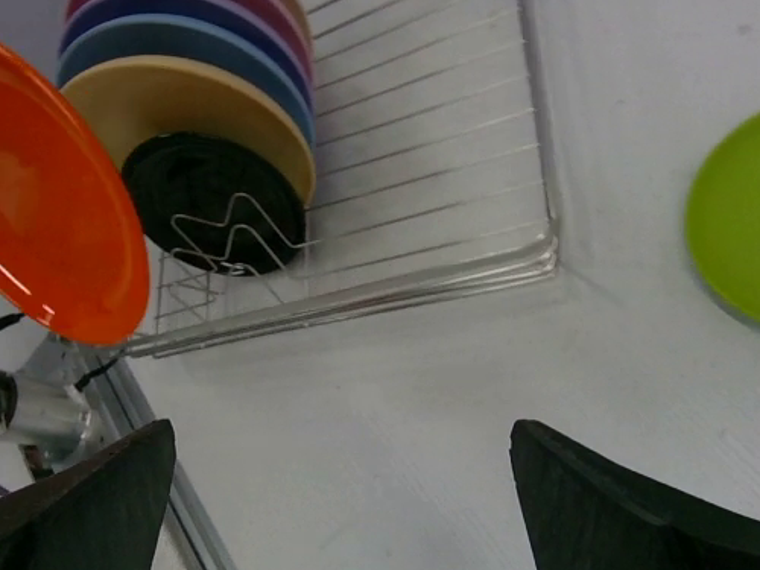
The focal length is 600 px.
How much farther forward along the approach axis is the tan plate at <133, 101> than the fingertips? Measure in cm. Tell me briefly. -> The tan plate at <133, 101>: 30.8 centimetres.
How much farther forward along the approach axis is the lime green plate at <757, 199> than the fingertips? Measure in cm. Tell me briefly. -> About 22.1 centimetres, forward only.
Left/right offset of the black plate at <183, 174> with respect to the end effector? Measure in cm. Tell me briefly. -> About 11.9 centimetres to the left.
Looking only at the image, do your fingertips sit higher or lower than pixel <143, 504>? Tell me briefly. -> In the image, the fingertips appear higher than pixel <143, 504>.
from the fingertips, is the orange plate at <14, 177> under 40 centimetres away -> Yep
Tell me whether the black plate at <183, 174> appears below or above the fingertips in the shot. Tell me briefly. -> In the shot, the black plate at <183, 174> is above the fingertips.
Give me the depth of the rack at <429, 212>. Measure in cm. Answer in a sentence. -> The camera is 47.1 centimetres from the rack.
